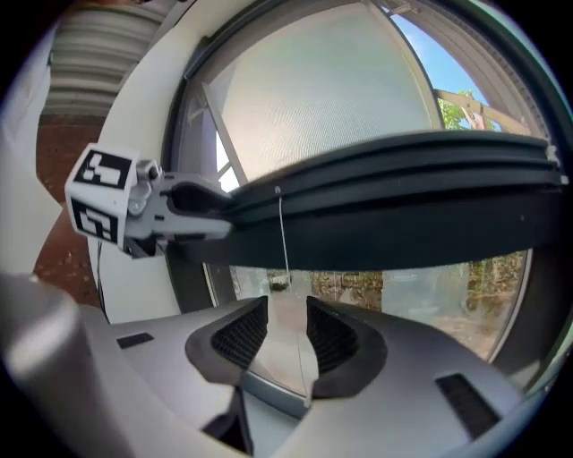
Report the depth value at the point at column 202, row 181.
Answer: Close to 17.8 cm.
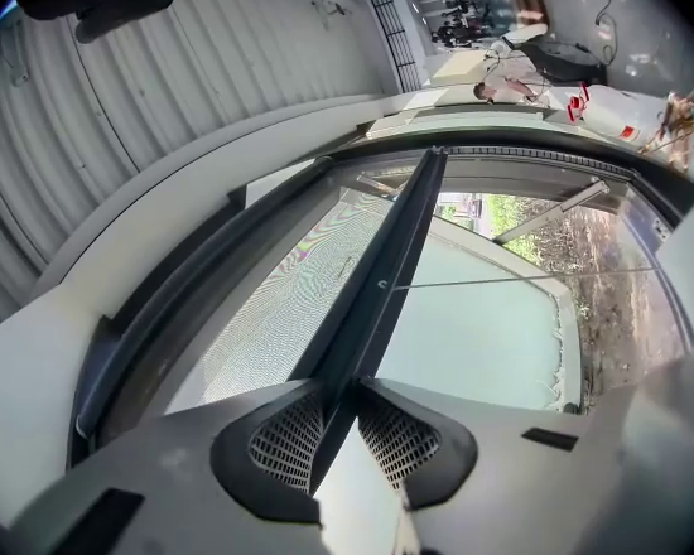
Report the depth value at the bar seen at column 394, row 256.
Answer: Close to 14.9 cm.
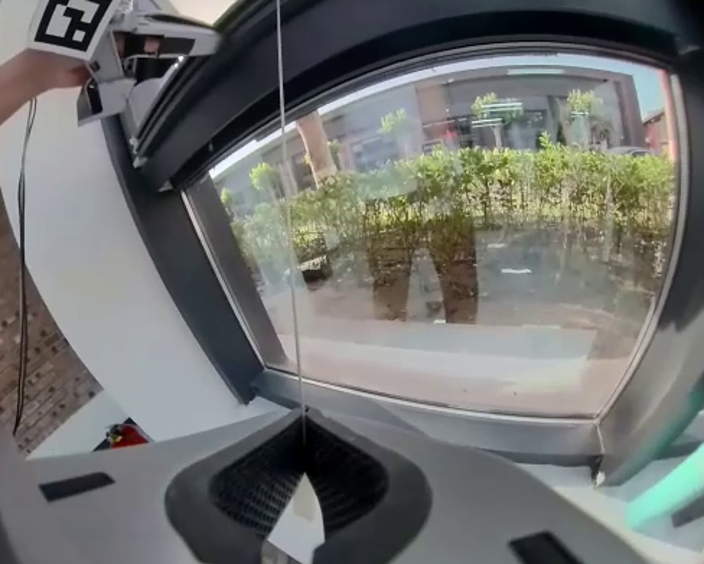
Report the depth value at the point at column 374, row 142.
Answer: Close to 30.5 cm.
